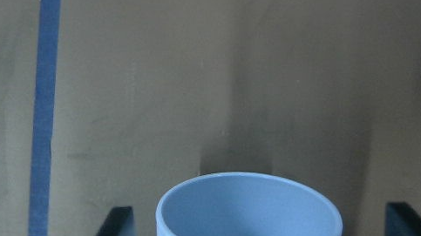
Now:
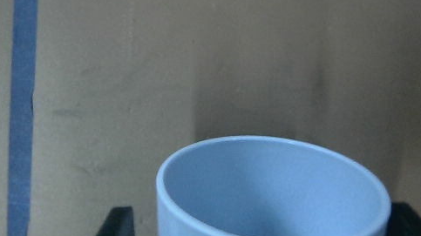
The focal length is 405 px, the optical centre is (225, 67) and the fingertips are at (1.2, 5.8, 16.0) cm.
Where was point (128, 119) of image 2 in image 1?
[131, 160]
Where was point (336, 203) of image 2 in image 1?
[305, 226]
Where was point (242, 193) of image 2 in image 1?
[228, 220]
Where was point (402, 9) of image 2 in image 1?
[355, 64]
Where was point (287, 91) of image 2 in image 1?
[264, 134]
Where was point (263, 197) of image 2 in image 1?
[246, 224]
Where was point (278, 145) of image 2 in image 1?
[256, 180]
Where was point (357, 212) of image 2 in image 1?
[318, 234]
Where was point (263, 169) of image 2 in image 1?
[245, 200]
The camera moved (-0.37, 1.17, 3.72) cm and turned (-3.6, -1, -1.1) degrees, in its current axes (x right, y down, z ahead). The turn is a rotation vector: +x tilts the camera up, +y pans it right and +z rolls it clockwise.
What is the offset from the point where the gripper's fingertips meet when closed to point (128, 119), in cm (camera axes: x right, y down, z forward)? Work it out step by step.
Same point in image 1: (131, 160)
Lens distortion: small
Without the rotation = (131, 160) rotated by (3.6, 1, 1.1) degrees = (138, 132)
Parallax in y = 132 - 119 = 13 px
Pixels from centre = 132 - 67 = 65 px
Depth = (focal length · move down - pixels from centre · move ahead) / parallax = (405 · 1.17 - 65 · 3.72) / 13 = (473.85 - 241.8) / 13 = 232.05 / 13 = 17.9 cm
Right of the camera = (x - centre x) · depth / focal length = (128 - 225) · 17.9 / 405 = -4.3 cm
Down from the camera = (y - centre y) · depth / focal length = (119 - 67) · 17.9 / 405 = 2.3 cm
From the fingertips = (right, down, depth) - fingertips = (-4.3, 2.3, 17.9) - (1.2, 5.8, 16.0) = (-5.5, -3.5, 1.9) cm
Between the fingers? no
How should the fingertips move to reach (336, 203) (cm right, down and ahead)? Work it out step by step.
Same point in image 1: (305, 226)
Lens distortion: small
Without the rotation = (305, 226) rotated by (3.6, 1, 1.1) degrees = (308, 199)
Parallax in x = 308 - 336 = -28 px
Pixels from centre = 308 - 225 = 83 px
Depth = (focal length · move right - pixels from centre · move ahead) / parallax = (405 · (-0.37) - 83 · 3.72) / (-28) = (-149.85 - 308.76) / (-28) = -458.61 / (-28) = 16.4 cm
Right of the camera = (x - centre x) · depth / focal length = (336 - 225) · 16.4 / 405 = 4.5 cm
Down from the camera = (y - centre y) · depth / focal length = (203 - 67) · 16.4 / 405 = 5.5 cm
From the fingertips = (right, down, depth) - fingertips = (4.5, 5.5, 16.4) - (1.2, 5.8, 16.0) = (3.3, -0.3, 0.4) cm
Between the fingers? maybe
